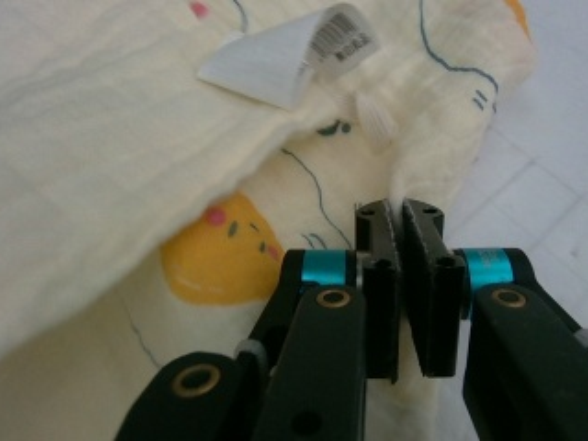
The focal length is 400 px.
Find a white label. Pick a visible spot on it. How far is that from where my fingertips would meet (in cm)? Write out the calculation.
Where the fingertips would meet: at (385, 243), depth ≈ 11.2 cm
White label: at (287, 50), depth ≈ 12.6 cm
Forward = object depth - fingertip depth = 12.6 - 11.2 = 1.4 cm
Right of the fingertips ≈ -3.0 cm
Down from the fingertips ≈ -6.0 cm
Straight-line distance = sqrt(forward^2 + right^2 + down^2) = sqrt(1.4^2 + (-3.0)^2 + (-6.0)^2) = 6.9 cm
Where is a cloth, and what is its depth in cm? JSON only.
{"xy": [103, 184], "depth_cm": 11.2}
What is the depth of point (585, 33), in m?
0.168
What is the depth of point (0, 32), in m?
0.156
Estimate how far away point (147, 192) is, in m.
0.110
